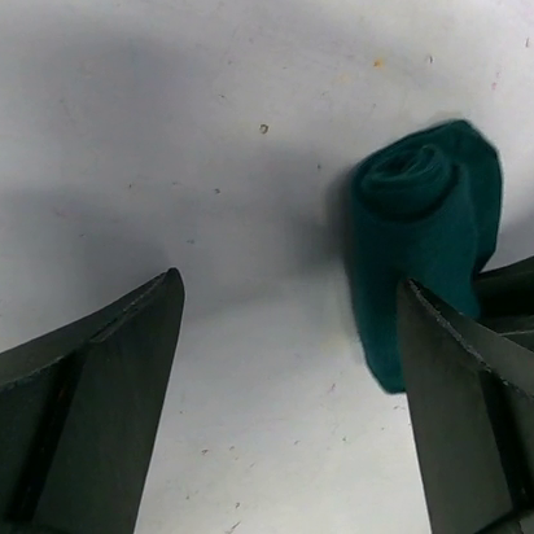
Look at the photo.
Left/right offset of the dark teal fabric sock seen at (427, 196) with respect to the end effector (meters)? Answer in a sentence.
The sideways correction needed to align the end effector with the dark teal fabric sock seen at (427, 196) is 0.044 meters right.
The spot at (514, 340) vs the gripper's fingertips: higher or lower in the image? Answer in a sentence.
In the image, the spot at (514, 340) appears lower than the gripper's fingertips.
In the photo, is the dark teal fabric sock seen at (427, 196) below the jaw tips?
No.
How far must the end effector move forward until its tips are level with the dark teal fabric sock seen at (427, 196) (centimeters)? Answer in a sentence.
Ignoring sideways offset, the dark teal fabric sock seen at (427, 196) is ahead of the fingertips along the approach axis by 3.0 centimeters.
